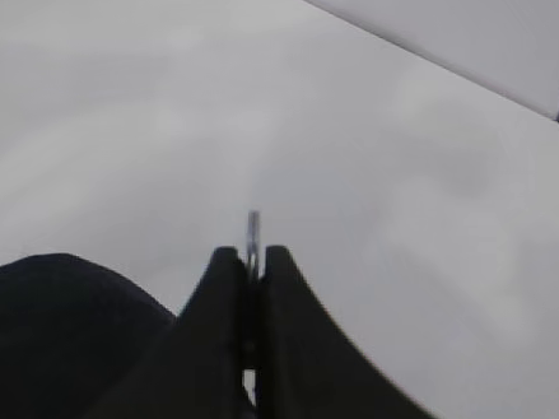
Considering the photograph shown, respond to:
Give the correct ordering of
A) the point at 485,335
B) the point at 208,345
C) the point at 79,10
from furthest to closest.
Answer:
the point at 79,10 > the point at 485,335 > the point at 208,345

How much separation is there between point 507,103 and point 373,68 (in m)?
0.102

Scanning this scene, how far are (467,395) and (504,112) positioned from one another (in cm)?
20.3

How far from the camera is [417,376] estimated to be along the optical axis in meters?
0.320

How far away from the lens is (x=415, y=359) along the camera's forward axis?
12.80 inches

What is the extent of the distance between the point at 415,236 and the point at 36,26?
0.428m

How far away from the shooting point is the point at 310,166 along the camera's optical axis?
421mm

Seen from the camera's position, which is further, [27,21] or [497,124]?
[27,21]

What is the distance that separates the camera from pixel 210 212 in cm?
40.6

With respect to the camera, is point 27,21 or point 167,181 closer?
point 167,181

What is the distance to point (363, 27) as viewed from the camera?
51.4cm

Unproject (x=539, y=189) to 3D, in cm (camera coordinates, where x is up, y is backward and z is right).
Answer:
(1.3, -38.4, 15.5)

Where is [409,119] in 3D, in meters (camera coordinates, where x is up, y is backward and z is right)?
(0.063, -0.437, 0.091)

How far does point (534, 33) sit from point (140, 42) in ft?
1.067

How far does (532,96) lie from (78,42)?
38.7 cm

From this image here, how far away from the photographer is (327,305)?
0.352 metres

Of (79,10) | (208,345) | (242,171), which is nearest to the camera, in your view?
(208,345)

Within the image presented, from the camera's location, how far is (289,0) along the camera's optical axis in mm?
557

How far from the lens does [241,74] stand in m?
0.496

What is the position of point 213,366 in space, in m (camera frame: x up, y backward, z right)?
(-0.020, -0.080, -0.008)

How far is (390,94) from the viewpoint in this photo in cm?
45.6

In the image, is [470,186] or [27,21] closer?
[470,186]

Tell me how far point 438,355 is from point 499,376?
0.095ft
